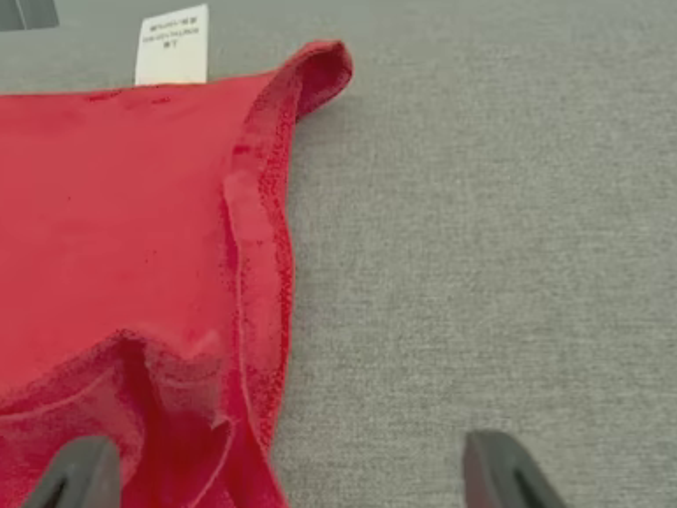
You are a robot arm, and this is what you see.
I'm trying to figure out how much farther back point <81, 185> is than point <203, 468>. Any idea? 4.8 inches
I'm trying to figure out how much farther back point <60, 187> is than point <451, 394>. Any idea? 2.8 inches
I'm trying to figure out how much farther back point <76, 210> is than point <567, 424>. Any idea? 2.7 inches
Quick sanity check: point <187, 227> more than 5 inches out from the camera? yep
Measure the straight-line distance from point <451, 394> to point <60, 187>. 5.9 inches
